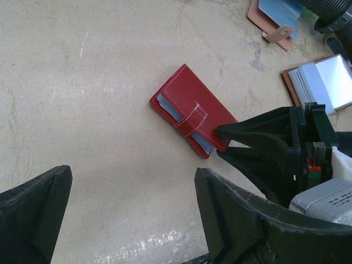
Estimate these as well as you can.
Right now, the brown folder at pixel (326, 82) is 44.9 cm from the gripper tips.
